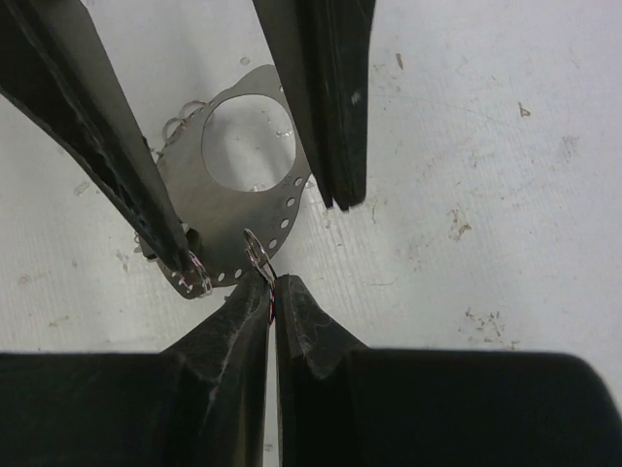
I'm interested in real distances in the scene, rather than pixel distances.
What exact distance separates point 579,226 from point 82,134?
0.311m

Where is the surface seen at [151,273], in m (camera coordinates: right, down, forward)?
(-0.106, 0.027, 0.273)

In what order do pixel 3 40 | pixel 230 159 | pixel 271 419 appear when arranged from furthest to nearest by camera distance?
pixel 230 159 > pixel 271 419 > pixel 3 40

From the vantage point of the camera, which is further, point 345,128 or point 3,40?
point 345,128

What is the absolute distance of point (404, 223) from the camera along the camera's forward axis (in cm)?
28.6

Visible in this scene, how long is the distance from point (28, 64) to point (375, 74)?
26.8cm

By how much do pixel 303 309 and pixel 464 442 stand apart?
7.5cm

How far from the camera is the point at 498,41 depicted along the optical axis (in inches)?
12.19

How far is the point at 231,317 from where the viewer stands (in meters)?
0.098

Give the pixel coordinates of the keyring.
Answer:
(259,255)

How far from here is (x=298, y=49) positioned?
0.083 metres

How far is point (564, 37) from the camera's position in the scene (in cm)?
31.3

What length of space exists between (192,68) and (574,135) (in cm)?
27.1

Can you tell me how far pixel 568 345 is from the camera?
0.280 metres

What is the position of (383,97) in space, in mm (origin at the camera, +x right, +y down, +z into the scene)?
(50, -95, 299)

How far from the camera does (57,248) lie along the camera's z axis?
271 mm

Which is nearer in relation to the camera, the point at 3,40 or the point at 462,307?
the point at 3,40

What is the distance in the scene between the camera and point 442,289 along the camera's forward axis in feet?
0.923
